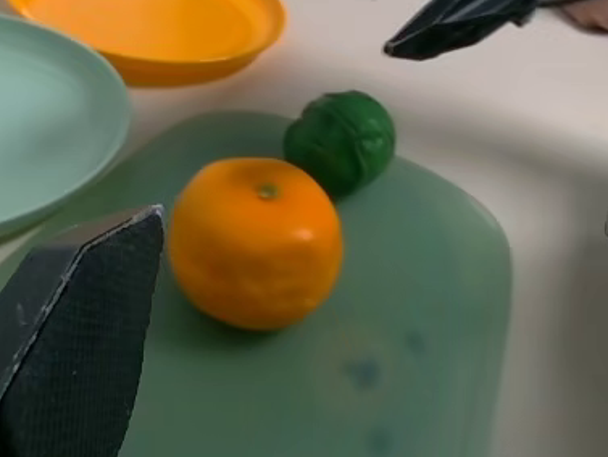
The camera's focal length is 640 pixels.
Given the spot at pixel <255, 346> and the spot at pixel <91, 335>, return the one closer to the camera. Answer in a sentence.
Out of the spot at pixel <255, 346> and the spot at pixel <91, 335>, closest to the camera is the spot at pixel <91, 335>.

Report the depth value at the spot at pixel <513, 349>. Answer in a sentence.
The depth of the spot at pixel <513, 349> is 28.8 cm.

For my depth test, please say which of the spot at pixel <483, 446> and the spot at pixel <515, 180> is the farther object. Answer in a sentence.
Measured from the camera, the farther of the spot at pixel <483, 446> and the spot at pixel <515, 180> is the spot at pixel <515, 180>.

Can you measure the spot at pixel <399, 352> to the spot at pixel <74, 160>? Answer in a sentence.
The distance from the spot at pixel <399, 352> to the spot at pixel <74, 160> is 18.6 cm.

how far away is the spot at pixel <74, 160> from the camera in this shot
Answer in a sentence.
From where the picture was taken, the spot at pixel <74, 160> is about 32.4 cm away.

